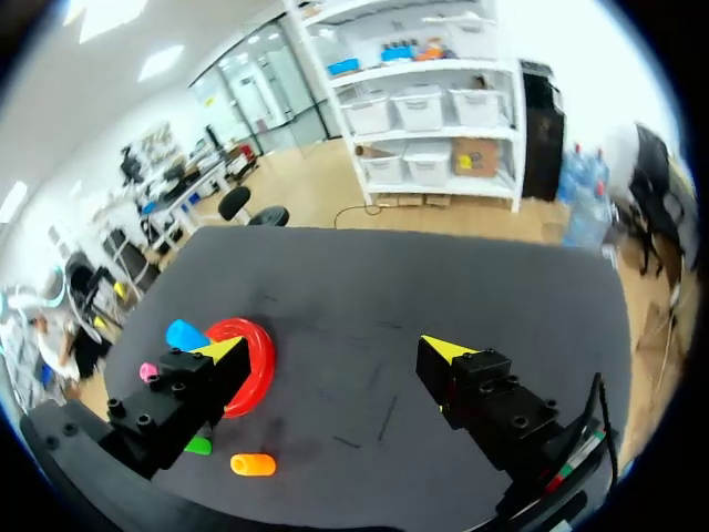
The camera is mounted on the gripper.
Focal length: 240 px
> For pixel x=178, y=171 and pixel x=482, y=294, whose distance to the camera is larger?
a) pixel x=482, y=294 b) pixel x=178, y=171
b)
> For pixel x=230, y=440 and pixel x=160, y=140, whose distance to the camera is larger?
a) pixel x=160, y=140 b) pixel x=230, y=440
a)
> For pixel x=198, y=147 and pixel x=461, y=181, whose distance to the camera is larger?
a) pixel x=198, y=147 b) pixel x=461, y=181
a)
> Find the distance between pixel x=275, y=218 and the camera.
a) 2.90 meters b) 1.42 meters c) 1.00 meters d) 2.03 meters
b)
> Give me the direct distance from pixel x=178, y=171 to pixel x=482, y=294.
a) 4.29 meters b) 0.83 meters c) 2.48 meters d) 1.43 meters
c)
> How far is pixel x=275, y=218 to pixel x=461, y=181?
a) 0.71 meters b) 1.25 meters
b)
